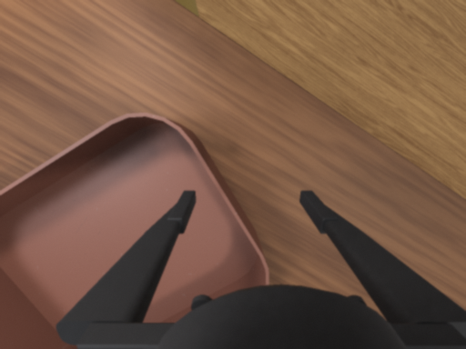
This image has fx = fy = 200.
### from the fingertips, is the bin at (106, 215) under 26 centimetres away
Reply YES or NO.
YES.

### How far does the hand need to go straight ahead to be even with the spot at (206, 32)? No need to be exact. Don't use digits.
Ten centimetres.

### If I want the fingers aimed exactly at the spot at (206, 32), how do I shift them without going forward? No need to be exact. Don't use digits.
Left four centimetres, up thirteen centimetres.

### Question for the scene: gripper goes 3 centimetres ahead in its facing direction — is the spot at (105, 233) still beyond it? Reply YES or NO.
YES.

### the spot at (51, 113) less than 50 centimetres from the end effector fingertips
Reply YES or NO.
YES.

